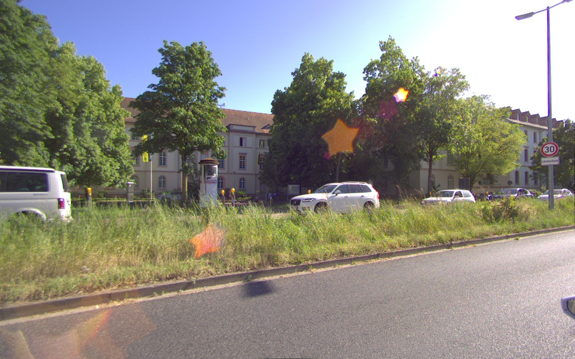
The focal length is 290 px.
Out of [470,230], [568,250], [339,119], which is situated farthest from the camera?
[339,119]

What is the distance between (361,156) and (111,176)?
104ft

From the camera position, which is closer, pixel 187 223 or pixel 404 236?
pixel 187 223

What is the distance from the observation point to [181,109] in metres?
19.5

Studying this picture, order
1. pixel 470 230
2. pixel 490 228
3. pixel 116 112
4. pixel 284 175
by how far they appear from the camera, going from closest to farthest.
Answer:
pixel 470 230 < pixel 490 228 < pixel 284 175 < pixel 116 112

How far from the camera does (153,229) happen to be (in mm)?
5228

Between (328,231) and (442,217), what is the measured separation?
4.36 meters

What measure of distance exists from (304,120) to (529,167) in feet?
136

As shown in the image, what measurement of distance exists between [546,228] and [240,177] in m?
50.8

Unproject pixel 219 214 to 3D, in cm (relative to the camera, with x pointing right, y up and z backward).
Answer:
(-146, -65, -617)

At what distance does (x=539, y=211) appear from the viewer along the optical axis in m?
11.5

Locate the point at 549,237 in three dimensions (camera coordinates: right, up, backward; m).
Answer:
(7.51, -1.56, -8.51)

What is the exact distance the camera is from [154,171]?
2010 inches

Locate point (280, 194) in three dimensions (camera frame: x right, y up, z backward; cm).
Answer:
(-106, -134, -3276)

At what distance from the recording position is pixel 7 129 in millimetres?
18053

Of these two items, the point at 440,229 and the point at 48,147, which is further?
the point at 48,147

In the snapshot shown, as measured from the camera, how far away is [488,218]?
32.0 feet

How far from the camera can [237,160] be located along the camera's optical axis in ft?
187

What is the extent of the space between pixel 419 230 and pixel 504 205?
15.8 feet

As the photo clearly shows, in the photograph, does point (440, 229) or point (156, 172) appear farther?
point (156, 172)

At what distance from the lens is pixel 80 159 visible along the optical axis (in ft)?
110

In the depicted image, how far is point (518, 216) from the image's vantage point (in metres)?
10.2

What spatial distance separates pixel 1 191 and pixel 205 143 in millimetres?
14473
